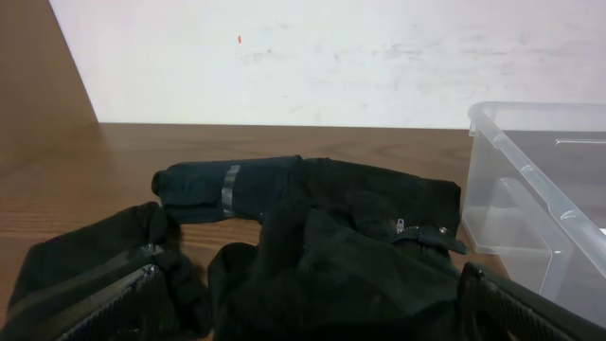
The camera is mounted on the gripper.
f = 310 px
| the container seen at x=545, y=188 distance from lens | 185 millimeters |
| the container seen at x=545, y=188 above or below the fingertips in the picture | above |
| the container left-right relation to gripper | right |
